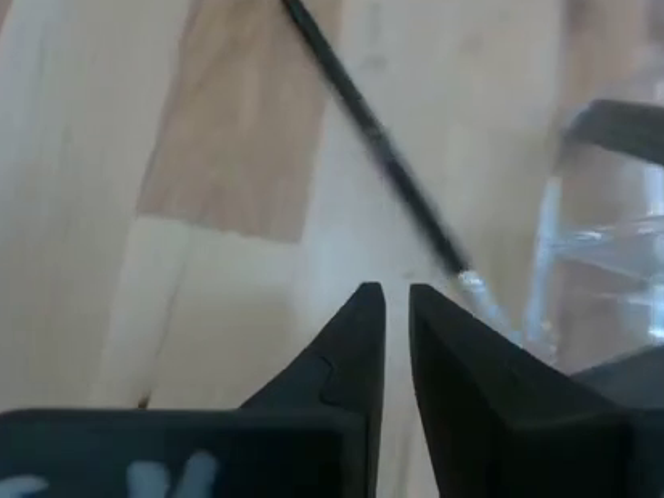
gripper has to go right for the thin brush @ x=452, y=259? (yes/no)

Yes

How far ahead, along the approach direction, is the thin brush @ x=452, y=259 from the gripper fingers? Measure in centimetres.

5.3 centimetres ahead.

